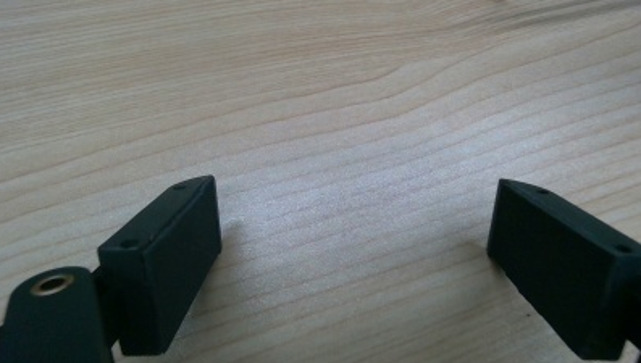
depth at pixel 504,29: 0.148m
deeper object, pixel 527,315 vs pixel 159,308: pixel 527,315
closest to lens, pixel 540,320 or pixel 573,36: pixel 540,320
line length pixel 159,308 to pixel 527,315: 0.093m
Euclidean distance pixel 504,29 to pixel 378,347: 0.138m
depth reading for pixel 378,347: 0.092m
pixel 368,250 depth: 0.104m
